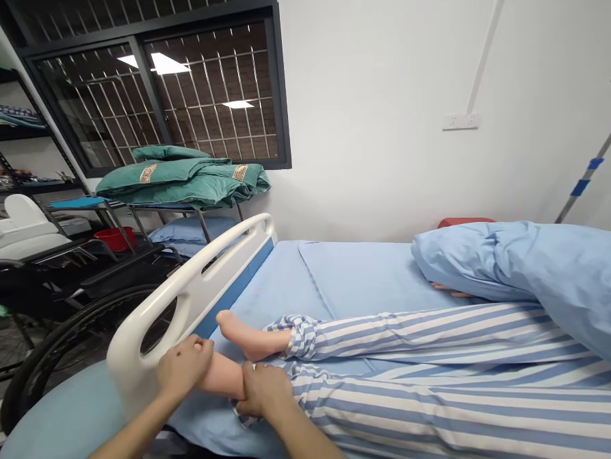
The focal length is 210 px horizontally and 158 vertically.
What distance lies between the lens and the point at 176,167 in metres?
1.080

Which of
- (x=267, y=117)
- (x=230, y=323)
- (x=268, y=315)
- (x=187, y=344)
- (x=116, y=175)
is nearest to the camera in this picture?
(x=187, y=344)

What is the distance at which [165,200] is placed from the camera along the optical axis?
1.173 m

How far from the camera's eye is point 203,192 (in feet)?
3.197

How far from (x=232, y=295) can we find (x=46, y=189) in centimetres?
250.0

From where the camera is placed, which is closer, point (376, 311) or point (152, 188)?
point (376, 311)

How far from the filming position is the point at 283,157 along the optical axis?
1.383 metres

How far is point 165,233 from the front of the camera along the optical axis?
1.501 meters

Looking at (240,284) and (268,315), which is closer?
(268,315)

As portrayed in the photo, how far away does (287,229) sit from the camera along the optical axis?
1.663 m

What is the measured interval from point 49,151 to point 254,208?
1.774 metres

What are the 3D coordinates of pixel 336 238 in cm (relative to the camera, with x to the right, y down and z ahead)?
(23.6, 8.8, 164.3)

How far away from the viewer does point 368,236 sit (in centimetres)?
157.2

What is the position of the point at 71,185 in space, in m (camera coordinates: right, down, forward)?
(-2.110, -0.520, 1.799)

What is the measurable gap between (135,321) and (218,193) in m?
0.831

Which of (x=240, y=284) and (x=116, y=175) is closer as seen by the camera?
(x=240, y=284)

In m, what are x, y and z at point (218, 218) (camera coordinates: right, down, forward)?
(-0.702, -0.122, 1.673)

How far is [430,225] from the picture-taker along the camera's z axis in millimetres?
1407

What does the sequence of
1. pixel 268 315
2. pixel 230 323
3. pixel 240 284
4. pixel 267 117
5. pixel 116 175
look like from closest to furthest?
pixel 230 323 → pixel 268 315 → pixel 240 284 → pixel 116 175 → pixel 267 117

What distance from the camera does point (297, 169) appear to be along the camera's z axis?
1.594m

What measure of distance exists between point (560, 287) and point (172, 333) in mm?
801

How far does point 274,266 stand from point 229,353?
0.427 metres

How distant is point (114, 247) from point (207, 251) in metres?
1.559
